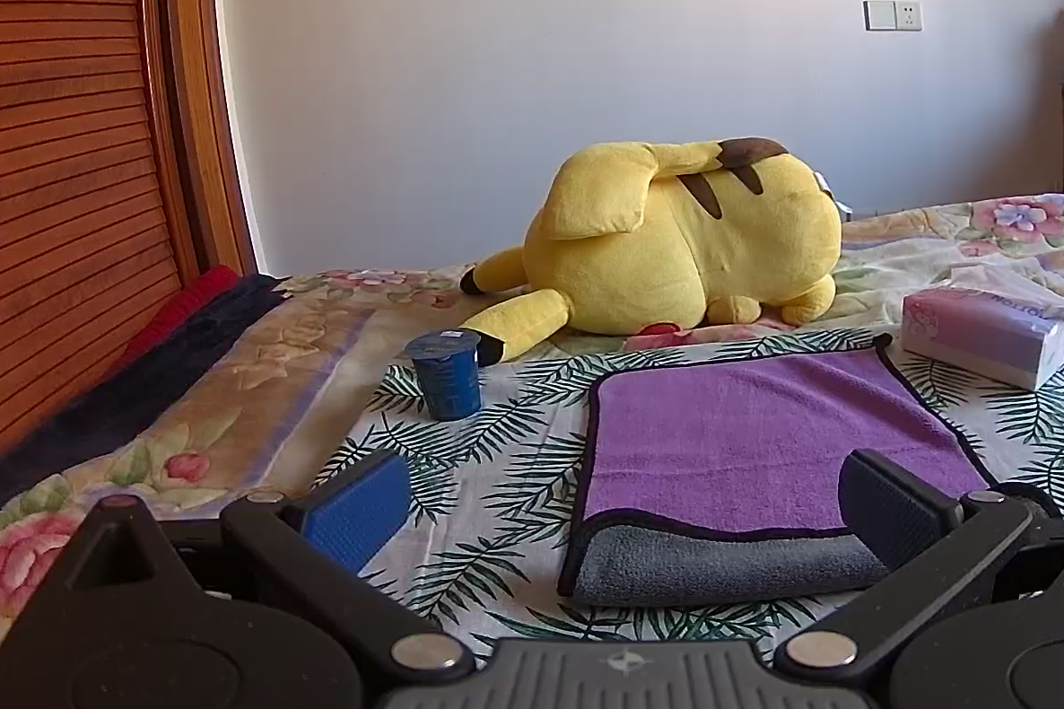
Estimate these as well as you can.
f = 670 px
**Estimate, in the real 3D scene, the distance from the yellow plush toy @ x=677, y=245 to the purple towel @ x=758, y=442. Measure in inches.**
12.9 inches

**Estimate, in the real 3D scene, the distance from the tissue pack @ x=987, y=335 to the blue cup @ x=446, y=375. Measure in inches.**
19.0 inches

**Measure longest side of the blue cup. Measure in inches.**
3.2 inches

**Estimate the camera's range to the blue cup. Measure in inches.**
22.1 inches

